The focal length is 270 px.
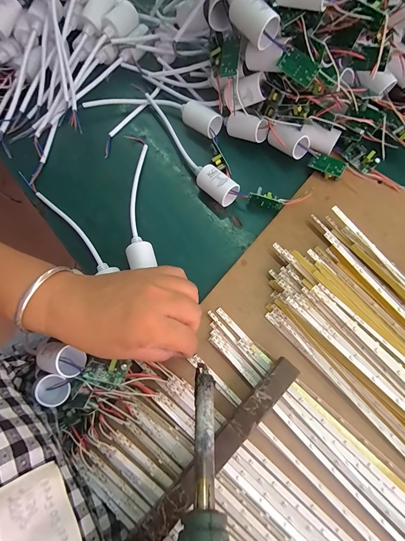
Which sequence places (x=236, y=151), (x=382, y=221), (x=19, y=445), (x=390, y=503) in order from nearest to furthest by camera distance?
(x=19, y=445) < (x=390, y=503) < (x=382, y=221) < (x=236, y=151)

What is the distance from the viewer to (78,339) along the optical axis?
0.208m

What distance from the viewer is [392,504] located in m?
0.223

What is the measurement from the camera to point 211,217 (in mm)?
319

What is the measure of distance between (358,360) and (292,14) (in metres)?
0.317

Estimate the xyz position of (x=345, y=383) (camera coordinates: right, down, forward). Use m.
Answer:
(0.134, 0.105, 0.252)

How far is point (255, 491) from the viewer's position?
232 millimetres

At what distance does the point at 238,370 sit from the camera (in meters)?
0.259

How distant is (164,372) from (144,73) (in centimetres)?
37.7

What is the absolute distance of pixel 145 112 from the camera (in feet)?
1.220

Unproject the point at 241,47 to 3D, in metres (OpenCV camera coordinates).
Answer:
(0.040, -0.230, 0.286)

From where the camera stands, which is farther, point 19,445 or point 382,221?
point 382,221

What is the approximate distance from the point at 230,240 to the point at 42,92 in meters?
0.319

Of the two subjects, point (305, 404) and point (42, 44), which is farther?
point (42, 44)

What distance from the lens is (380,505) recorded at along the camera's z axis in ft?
0.730

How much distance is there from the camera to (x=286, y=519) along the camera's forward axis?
0.225 m

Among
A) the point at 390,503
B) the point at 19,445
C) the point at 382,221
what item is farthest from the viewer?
the point at 382,221

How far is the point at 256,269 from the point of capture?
0.293m

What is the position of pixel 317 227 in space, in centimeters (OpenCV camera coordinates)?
(12.3, -4.6, 29.2)

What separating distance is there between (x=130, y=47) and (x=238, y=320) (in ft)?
1.239

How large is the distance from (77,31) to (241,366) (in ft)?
1.543

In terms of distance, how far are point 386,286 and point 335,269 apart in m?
0.051
